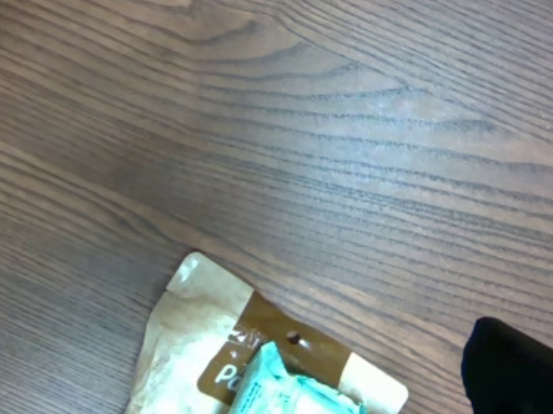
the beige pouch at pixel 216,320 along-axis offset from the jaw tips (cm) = 13.3
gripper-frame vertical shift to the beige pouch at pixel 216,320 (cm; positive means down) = 11.9
